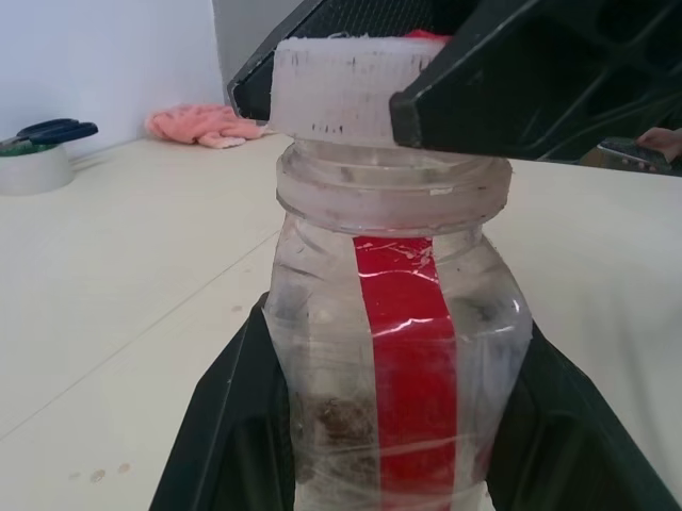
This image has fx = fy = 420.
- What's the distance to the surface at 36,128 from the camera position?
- about 53.6 centimetres
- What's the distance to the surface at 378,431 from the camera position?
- about 6.2 centimetres
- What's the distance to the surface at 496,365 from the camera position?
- about 6.0 centimetres
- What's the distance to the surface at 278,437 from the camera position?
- about 6.2 centimetres
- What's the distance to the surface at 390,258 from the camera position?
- about 6.2 centimetres
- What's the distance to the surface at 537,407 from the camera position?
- about 5.8 centimetres
